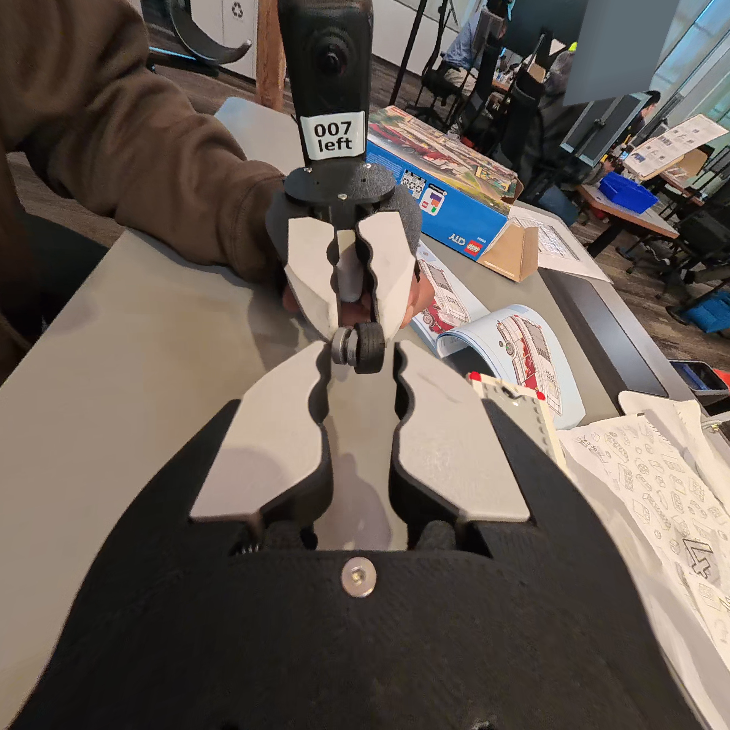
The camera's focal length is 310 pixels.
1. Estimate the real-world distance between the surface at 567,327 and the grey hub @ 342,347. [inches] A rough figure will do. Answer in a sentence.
The surface at 567,327 and the grey hub @ 342,347 sit about 18 inches from each other.
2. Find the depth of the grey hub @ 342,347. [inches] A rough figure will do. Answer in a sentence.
The range from the camera to the grey hub @ 342,347 is 5 inches.
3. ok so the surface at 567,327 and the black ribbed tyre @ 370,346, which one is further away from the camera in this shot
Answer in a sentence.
Between the surface at 567,327 and the black ribbed tyre @ 370,346, the object deeper in the scene is the surface at 567,327.
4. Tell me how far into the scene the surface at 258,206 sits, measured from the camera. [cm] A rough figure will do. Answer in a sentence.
The distance between the lens and the surface at 258,206 is 27 centimetres.
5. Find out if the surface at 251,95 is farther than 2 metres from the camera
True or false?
true
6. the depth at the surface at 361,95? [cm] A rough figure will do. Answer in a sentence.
From the lens, the surface at 361,95 is about 18 centimetres away.
